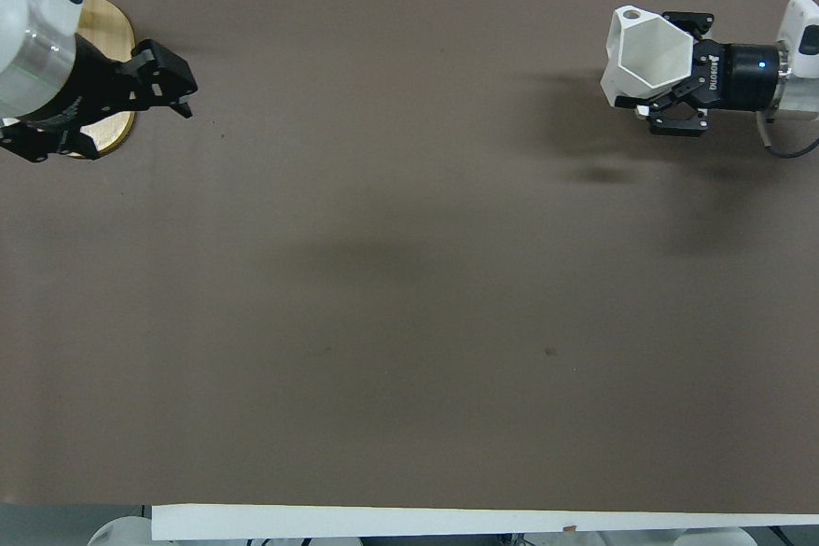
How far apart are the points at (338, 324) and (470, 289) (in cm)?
18.1
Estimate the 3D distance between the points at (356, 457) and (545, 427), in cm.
24.8
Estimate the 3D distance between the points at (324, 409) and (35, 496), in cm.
37.6
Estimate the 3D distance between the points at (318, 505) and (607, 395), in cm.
40.1
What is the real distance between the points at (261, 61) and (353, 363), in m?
0.430
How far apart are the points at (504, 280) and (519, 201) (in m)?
0.108
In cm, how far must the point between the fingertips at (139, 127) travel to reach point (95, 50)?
13.3
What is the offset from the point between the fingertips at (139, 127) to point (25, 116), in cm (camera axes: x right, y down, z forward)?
-0.2, 1.3, -15.8
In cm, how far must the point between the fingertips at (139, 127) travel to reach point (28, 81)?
19.9
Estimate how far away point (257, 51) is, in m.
0.875
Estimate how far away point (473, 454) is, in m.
0.823
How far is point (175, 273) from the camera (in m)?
0.841
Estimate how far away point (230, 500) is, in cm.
81.6
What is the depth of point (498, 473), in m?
0.821
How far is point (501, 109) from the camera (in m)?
0.866
